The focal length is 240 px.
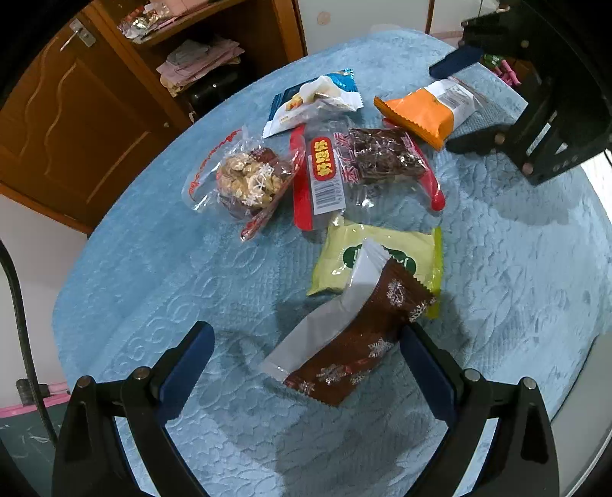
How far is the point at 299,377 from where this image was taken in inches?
4.26

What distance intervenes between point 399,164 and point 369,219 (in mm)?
38

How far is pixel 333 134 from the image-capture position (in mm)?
128

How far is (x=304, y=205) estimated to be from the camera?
125 millimetres

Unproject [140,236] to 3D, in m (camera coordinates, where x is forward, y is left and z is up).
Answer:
(0.155, 0.130, 0.018)

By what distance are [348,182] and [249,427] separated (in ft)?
0.51

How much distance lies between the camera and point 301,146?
0.13 m

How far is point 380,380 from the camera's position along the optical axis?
11.2 centimetres

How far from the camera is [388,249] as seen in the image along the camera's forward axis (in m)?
0.11

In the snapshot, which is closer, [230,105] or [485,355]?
[485,355]

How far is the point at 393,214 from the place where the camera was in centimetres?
13.0

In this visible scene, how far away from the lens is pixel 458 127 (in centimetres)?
13.7

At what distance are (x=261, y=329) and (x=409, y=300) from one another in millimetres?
80

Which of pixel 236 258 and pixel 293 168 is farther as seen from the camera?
pixel 236 258

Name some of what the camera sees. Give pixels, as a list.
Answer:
- wooden door (72, 126)

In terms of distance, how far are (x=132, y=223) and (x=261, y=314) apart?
5.49 inches

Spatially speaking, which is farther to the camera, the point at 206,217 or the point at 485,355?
the point at 206,217

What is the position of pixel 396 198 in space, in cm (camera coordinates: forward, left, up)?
(13.1, -5.6, 3.6)
